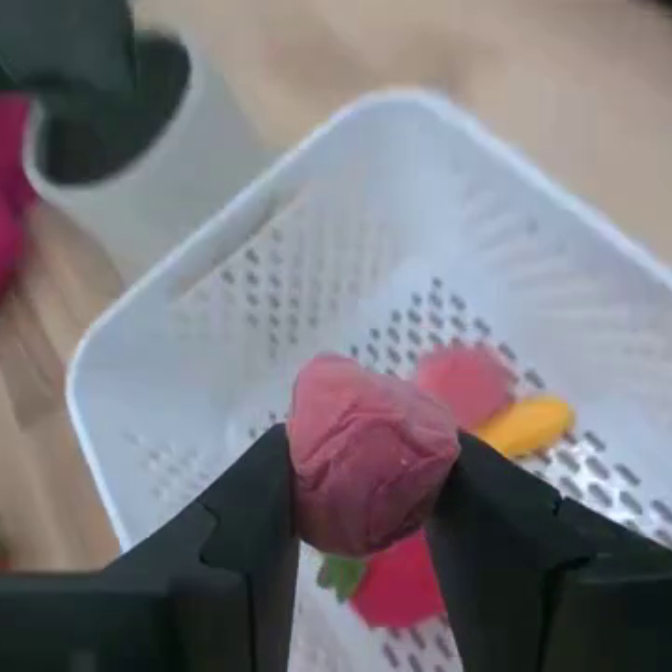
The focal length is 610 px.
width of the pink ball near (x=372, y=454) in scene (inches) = 0.9
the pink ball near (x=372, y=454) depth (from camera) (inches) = 3.3
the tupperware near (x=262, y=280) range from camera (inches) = 8.7
